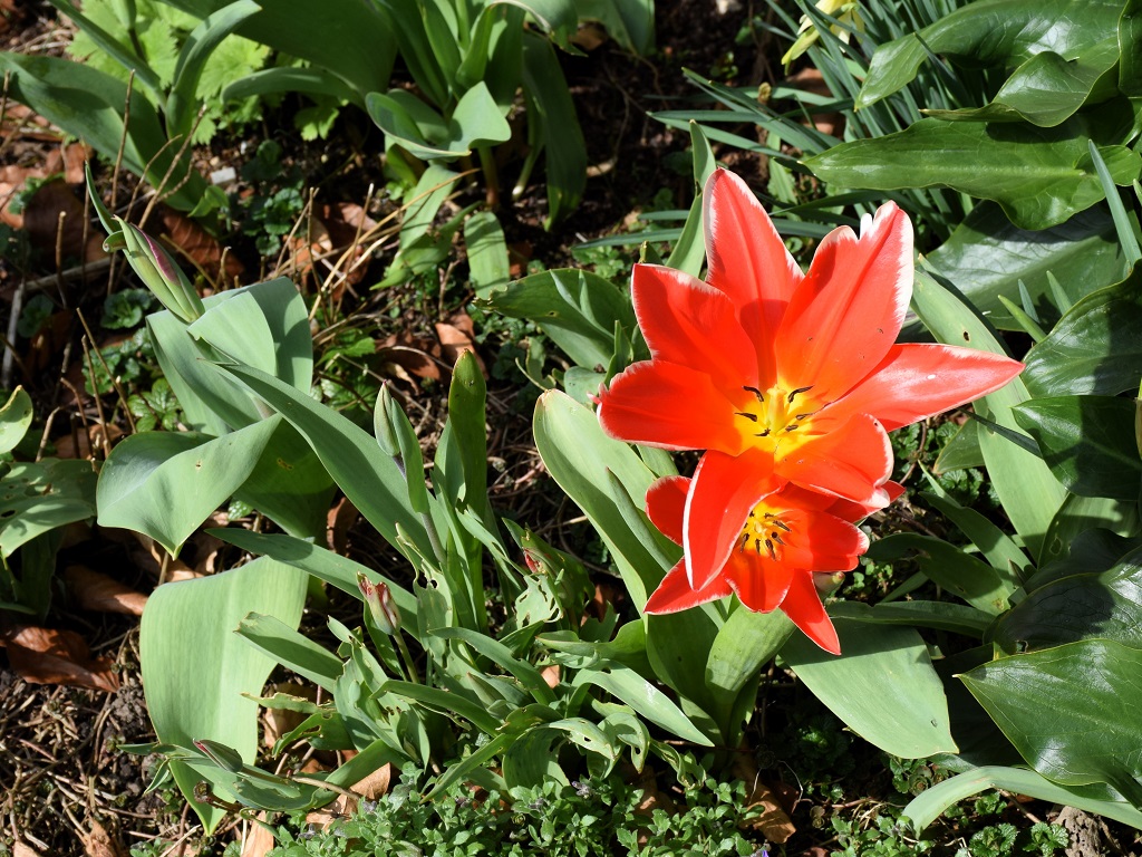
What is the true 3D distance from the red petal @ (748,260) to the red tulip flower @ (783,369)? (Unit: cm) Roughly 3.4 centimetres.
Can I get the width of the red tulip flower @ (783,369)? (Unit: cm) It's about 10.2 centimetres across.
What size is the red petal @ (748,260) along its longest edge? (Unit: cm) It's 6.2 centimetres long.
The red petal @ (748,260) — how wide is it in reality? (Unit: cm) roughly 2.4 centimetres
